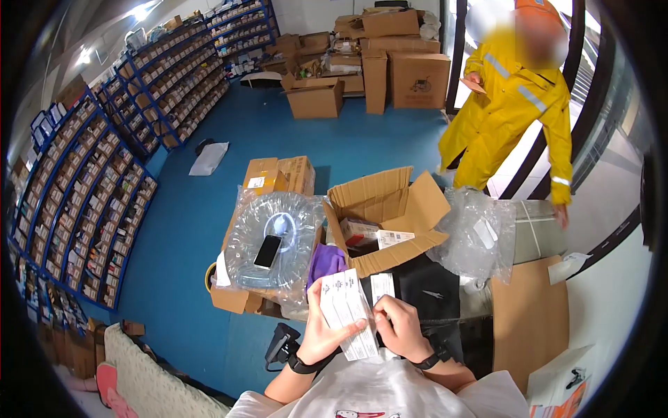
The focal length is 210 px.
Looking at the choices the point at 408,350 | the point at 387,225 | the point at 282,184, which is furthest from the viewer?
the point at 282,184

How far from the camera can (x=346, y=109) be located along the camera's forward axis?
2.51 metres

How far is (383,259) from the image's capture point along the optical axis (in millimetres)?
519

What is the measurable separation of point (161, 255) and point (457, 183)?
2613mm

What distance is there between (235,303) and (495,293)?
3.677 ft

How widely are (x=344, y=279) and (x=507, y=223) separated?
0.81 m

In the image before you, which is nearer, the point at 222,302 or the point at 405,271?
the point at 405,271

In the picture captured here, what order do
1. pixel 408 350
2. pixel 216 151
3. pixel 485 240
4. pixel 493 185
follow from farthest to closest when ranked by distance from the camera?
pixel 216 151
pixel 493 185
pixel 485 240
pixel 408 350

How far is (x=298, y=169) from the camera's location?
1.43 meters

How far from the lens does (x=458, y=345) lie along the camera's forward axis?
235 millimetres

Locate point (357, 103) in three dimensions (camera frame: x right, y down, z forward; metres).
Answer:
(0.317, -1.155, 2.445)

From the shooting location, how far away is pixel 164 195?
199.8 cm

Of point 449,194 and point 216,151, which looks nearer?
point 449,194

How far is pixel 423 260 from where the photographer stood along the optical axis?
69.4 centimetres

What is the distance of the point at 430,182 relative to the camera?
23.02 inches

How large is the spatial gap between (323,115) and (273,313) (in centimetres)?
221.1

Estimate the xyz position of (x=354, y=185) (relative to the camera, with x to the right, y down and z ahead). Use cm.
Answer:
(6.4, -3.7, 62.0)

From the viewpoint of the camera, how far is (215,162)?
2.25 metres

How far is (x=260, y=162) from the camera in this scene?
60.74 inches

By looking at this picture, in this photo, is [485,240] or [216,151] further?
[216,151]

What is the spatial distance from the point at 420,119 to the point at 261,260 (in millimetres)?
2359

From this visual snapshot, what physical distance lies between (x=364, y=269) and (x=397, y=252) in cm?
9.8

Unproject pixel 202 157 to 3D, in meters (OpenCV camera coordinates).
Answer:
(-1.523, -0.478, 2.160)
